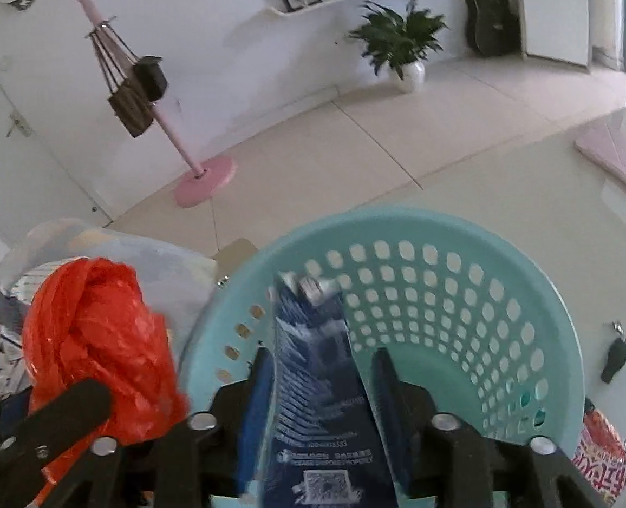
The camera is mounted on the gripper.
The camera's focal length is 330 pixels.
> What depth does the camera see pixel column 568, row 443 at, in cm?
The depth is 11.5 centimetres.
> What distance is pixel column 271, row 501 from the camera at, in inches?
It's 2.8 inches away.
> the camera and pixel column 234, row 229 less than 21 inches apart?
No.
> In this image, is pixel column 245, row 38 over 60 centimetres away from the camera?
Yes.
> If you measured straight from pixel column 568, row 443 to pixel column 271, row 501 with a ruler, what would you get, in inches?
Approximately 6.2 inches.
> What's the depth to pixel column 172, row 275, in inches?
Roughly 9.4 inches from the viewpoint.
